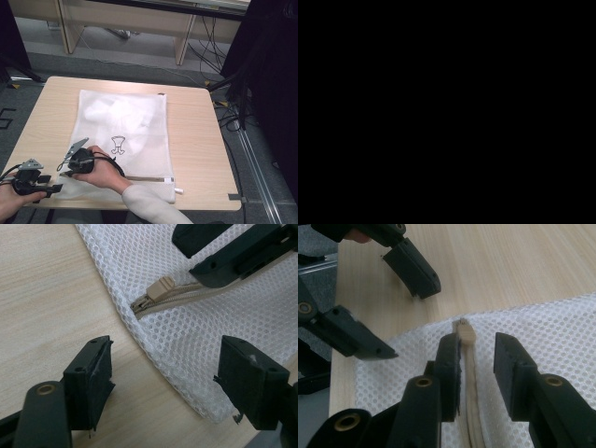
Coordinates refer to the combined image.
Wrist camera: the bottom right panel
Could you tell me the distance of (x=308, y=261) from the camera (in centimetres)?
86.2

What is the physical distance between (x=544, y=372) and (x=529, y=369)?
6.0 centimetres

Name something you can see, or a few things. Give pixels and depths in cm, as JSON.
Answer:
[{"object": "beige slider", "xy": [465, 332], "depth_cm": 13.2}]

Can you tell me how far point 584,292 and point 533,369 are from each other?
104mm

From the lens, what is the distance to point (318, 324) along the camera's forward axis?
0.092 meters

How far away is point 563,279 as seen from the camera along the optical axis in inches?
5.59

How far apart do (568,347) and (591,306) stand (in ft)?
0.118

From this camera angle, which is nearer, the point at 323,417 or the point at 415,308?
the point at 415,308

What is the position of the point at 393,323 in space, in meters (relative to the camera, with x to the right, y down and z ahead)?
(-0.039, -0.009, 0.151)

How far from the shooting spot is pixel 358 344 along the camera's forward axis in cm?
9.8

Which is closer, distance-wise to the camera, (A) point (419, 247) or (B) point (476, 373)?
(B) point (476, 373)

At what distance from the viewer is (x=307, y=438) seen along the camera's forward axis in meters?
0.188

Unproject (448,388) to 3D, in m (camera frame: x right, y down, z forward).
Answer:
(0.001, 0.019, 0.071)

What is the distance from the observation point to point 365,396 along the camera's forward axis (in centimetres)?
13.2

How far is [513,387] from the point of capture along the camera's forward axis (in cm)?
7.2

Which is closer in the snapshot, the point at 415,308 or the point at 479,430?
the point at 479,430

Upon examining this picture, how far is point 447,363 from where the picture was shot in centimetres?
7.4

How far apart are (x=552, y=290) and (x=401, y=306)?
11.1 centimetres
